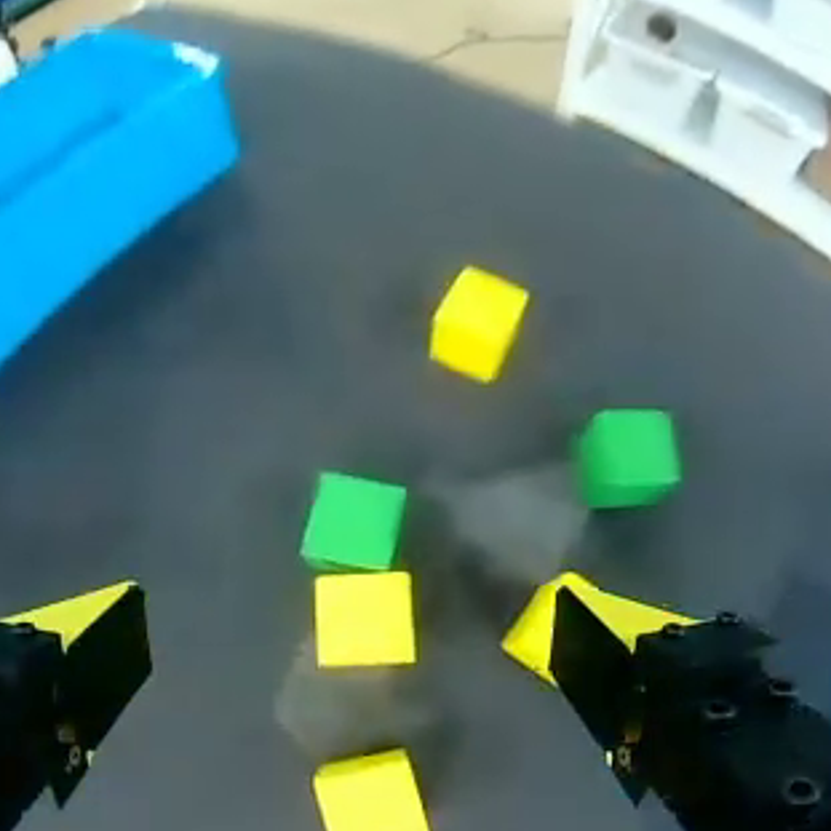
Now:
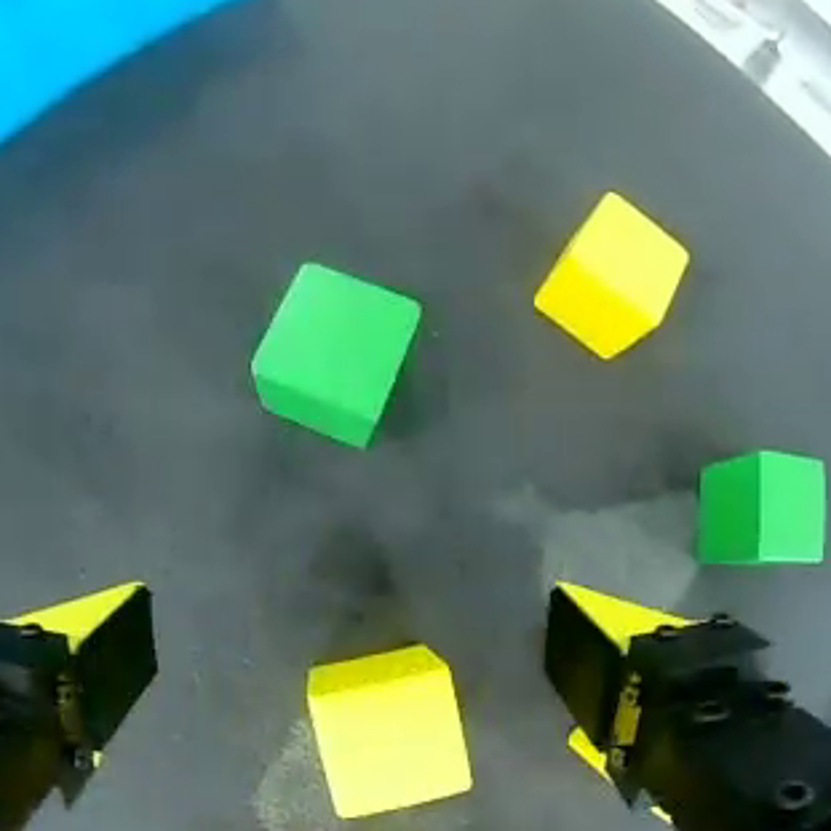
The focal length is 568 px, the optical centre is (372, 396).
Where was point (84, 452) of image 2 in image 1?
[150, 494]
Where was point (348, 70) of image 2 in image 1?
[294, 225]
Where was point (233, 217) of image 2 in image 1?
[230, 337]
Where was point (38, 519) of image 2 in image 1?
[122, 541]
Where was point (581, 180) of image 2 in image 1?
[462, 266]
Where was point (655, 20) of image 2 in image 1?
[525, 119]
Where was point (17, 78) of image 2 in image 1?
[69, 258]
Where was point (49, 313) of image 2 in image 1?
[117, 413]
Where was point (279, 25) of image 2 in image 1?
[242, 197]
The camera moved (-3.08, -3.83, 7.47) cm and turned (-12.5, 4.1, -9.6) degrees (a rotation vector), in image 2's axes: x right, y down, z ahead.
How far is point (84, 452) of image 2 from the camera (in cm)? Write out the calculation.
Same point in image 1: (150, 494)
Lens distortion: too large to triangulate
Depth by eye: about 13.5 cm
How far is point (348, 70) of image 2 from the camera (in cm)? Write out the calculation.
Same point in image 1: (294, 225)
Lens distortion: too large to triangulate
Depth by eye: about 17.6 cm
